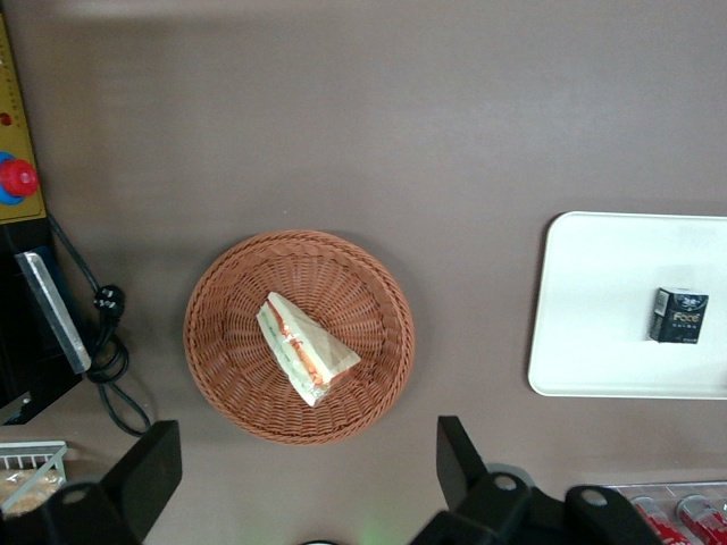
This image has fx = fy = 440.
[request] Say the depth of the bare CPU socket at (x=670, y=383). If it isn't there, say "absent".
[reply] absent
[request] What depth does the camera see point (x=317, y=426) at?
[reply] about 608 mm
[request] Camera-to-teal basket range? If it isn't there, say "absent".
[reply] absent
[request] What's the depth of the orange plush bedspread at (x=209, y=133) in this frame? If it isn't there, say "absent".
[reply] absent
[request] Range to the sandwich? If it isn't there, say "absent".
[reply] about 515 mm
